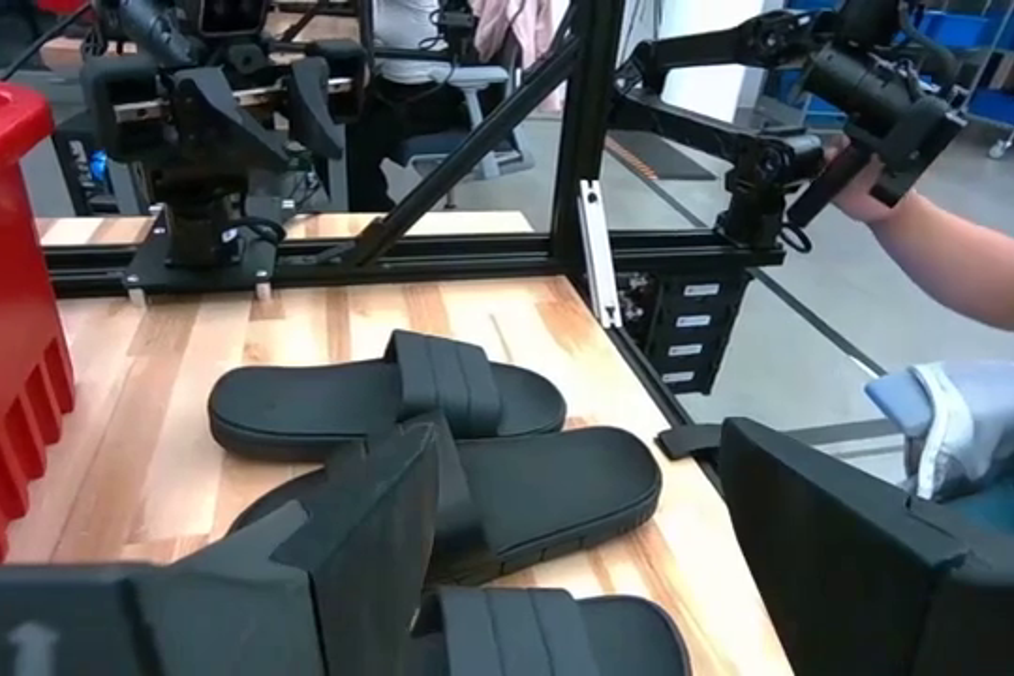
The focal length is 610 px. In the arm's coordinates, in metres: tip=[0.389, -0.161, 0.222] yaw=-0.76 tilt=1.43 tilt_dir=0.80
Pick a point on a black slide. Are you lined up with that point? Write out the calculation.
Black slide: at (290, 412)
Spot straight below the gripper: below the picture
Error right in the picture ≈ -0.153 m
Error up in the picture ≈ 0.245 m
Picture right, in the arm's axes = (cos(yaw), sin(yaw)) = (cos(-0.76), sin(-0.76)) = (0.725, -0.689)
Picture up, in the arm's axes = (-sin(yaw), cos(yaw)) = (0.689, 0.725)
Move = error right × picture right + error up × picture up = -0.153 × (0.725, -0.689) + 0.245 × (0.689, 0.725) = (0.058, 0.283) m
New position = tip + move = (0.389, -0.161) + (0.058, 0.283) = (0.447, 0.122) m
Distance to move = √(0.058² + 0.283²) = 0.289 m
Lined up (within 0.02 m)? 0.289 ≥ 0.02, so no
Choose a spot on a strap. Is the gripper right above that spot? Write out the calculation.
Strap: at (447, 384)
Spot straight below the gripper: below the picture
Error right in the picture ≈ -0.050 m
Error up in the picture ≈ 0.254 m
Picture right, in the arm's axes = (cos(yaw), sin(yaw)) = (cos(-0.76), sin(-0.76)) = (0.725, -0.689)
Picture up, in the arm's axes = (-sin(yaw), cos(yaw)) = (0.689, 0.725)
Move = error right × picture right + error up × picture up = -0.050 × (0.725, -0.689) + 0.254 × (0.689, 0.725) = (0.139, 0.219) m
New position = tip + move = (0.389, -0.161) + (0.139, 0.219) = (0.528, 0.058) m
Distance to move = √(0.139² + 0.219²) = 0.259 m
Lined up (within 0.02 m)? 0.259 ≥ 0.02, so no
